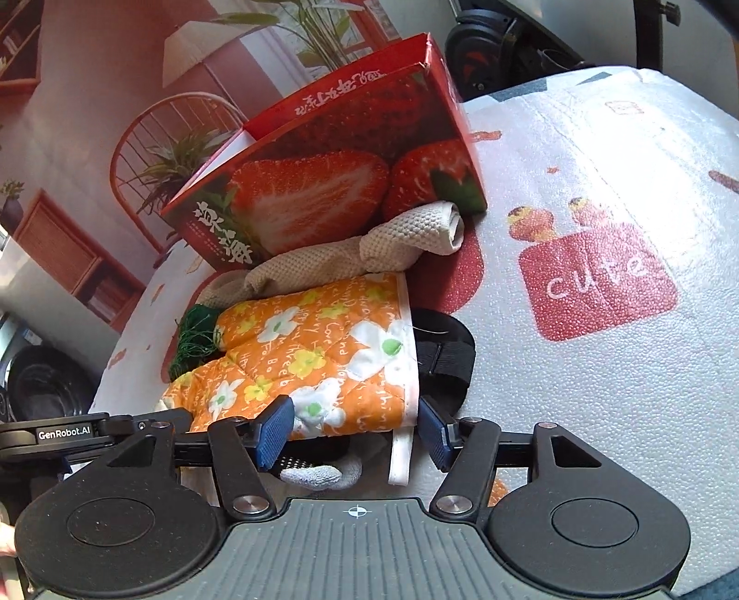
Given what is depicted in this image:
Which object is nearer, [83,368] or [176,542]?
[176,542]

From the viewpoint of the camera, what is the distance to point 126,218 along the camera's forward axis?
77.4 cm

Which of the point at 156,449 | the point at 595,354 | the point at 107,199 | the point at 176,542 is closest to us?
the point at 176,542

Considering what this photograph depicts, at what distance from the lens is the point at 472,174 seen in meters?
0.227

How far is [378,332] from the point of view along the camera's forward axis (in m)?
0.194

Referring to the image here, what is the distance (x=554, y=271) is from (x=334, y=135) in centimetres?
17.7

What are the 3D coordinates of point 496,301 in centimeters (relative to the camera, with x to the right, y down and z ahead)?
(8.9, -1.3, 20.1)

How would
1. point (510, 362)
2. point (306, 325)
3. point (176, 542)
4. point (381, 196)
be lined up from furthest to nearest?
point (381, 196) → point (306, 325) → point (510, 362) → point (176, 542)

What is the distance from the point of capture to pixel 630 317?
0.470 feet

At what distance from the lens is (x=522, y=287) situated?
19.6 centimetres

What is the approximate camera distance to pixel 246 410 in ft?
0.591

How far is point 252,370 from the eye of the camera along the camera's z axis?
0.673 feet

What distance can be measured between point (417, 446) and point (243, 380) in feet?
0.358

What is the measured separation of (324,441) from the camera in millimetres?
170

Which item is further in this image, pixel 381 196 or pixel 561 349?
pixel 381 196

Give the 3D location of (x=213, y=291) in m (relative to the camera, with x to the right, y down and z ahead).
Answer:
(-0.140, -0.031, 0.328)

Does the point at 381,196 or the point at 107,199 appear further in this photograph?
the point at 107,199

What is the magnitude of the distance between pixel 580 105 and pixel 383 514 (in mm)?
446

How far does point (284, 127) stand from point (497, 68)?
0.987 meters

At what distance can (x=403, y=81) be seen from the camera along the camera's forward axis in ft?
0.590

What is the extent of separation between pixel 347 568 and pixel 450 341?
0.153 metres

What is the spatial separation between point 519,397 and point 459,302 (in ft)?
0.258

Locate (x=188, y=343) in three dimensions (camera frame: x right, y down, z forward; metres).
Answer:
(-0.149, 0.019, 0.288)
